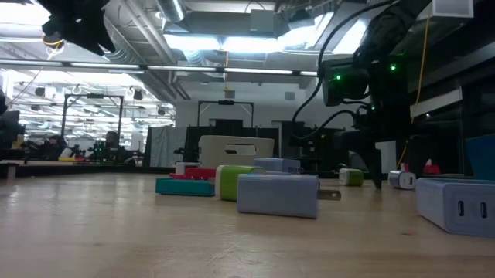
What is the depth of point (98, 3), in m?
0.434
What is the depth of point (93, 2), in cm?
42.7
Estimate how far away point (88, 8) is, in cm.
42.1
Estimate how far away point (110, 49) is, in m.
0.518
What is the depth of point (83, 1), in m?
0.417
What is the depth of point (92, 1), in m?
0.426
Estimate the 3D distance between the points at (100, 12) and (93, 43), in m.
0.092
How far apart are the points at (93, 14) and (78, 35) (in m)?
0.123
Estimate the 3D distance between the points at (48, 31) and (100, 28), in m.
0.114
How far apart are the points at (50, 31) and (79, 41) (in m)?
0.052
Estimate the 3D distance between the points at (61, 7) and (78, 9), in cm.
6.2
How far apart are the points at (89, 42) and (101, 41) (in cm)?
5.9
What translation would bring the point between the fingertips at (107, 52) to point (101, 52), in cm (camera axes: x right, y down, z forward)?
-1.9, -0.5, 1.0
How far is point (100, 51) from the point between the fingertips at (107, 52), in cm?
2.3
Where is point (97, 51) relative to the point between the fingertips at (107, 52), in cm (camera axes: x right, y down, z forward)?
-2.4, -0.5, 0.3
